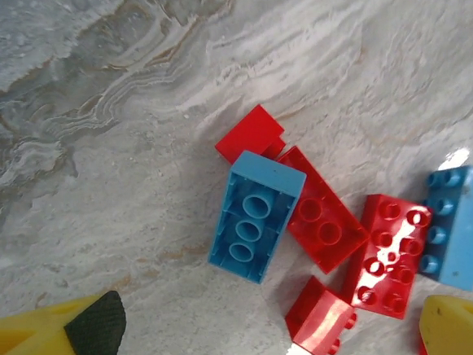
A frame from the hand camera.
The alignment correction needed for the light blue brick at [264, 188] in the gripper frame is 0.002 metres left and 0.012 metres up.
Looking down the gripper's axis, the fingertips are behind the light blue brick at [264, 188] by 0.062 metres.
